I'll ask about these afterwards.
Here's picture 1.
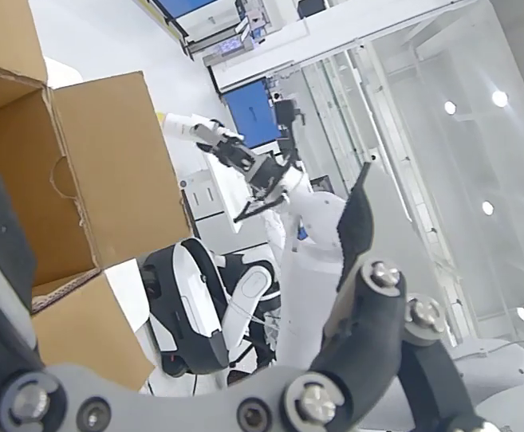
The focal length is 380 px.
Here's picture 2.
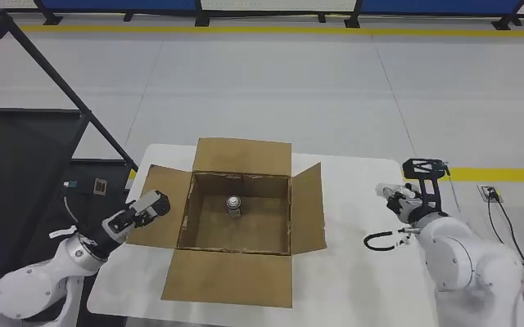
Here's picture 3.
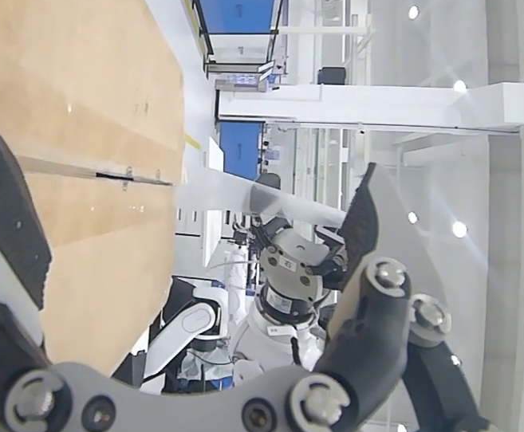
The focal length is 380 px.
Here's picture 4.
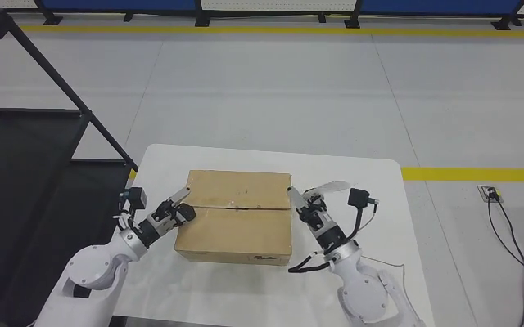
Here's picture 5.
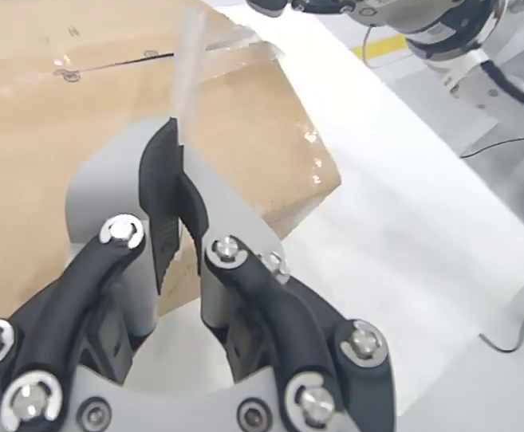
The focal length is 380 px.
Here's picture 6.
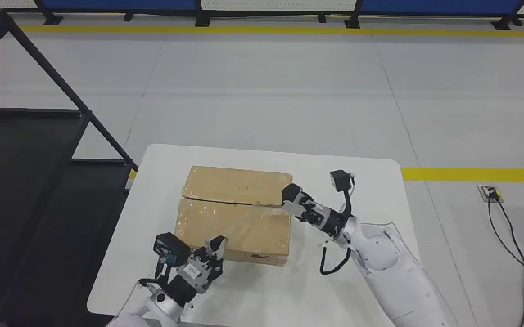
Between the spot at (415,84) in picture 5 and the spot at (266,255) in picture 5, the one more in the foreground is the spot at (266,255) in picture 5.
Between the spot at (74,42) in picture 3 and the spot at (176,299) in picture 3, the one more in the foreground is the spot at (74,42) in picture 3.
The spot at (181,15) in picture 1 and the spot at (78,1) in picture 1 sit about 8.7 feet from each other.
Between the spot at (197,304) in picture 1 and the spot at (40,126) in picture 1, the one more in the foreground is the spot at (40,126) in picture 1.
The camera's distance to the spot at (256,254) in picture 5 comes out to 0.3 feet.
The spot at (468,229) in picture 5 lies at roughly 1.9 feet from the camera.
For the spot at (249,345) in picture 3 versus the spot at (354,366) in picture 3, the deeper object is the spot at (249,345) in picture 3.
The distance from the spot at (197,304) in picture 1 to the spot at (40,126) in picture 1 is 5.9 feet.
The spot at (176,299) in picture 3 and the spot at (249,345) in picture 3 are 6.7 feet apart.
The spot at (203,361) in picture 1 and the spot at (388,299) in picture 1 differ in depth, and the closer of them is the spot at (388,299) in picture 1.
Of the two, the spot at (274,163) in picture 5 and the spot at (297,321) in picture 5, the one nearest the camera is the spot at (297,321) in picture 5.
